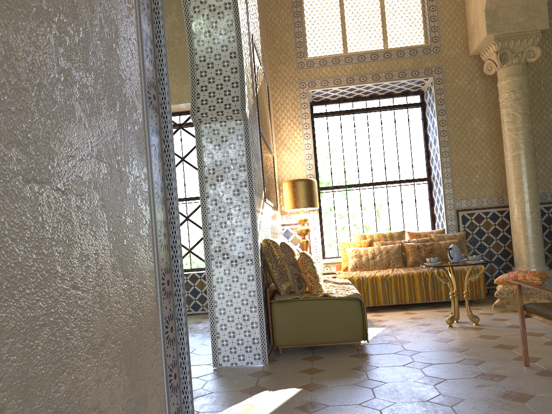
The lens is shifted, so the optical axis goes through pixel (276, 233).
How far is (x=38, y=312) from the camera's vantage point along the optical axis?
4.27 feet

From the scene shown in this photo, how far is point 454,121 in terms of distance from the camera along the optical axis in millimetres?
10706

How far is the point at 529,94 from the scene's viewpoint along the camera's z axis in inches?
384

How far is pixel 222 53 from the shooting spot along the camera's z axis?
6061 millimetres

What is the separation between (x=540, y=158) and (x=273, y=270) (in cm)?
740

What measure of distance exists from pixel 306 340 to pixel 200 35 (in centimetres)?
417

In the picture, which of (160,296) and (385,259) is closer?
(160,296)

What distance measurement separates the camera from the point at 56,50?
151 cm

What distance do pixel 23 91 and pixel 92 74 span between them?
0.48 metres

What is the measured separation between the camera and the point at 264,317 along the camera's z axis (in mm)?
5965

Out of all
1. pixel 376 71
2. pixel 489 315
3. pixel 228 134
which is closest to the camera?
pixel 228 134

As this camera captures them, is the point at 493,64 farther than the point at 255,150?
Yes

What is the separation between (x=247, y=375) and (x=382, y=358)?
65.7 inches

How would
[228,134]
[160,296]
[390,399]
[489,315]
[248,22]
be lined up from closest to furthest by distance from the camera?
[160,296], [390,399], [228,134], [248,22], [489,315]

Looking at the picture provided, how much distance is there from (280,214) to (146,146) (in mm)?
8445

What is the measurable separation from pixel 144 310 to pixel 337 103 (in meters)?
11.0

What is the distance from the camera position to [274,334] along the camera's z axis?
6.35 metres

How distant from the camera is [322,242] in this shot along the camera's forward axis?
11.9 m

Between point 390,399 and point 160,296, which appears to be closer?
point 160,296

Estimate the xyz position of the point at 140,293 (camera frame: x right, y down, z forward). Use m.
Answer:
(-0.58, 0.26, 2.05)

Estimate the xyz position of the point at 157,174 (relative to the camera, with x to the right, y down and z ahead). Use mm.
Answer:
(-592, -297, 2389)

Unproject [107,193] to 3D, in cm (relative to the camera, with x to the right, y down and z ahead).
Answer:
(-64, -15, 180)

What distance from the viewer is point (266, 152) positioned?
373 inches
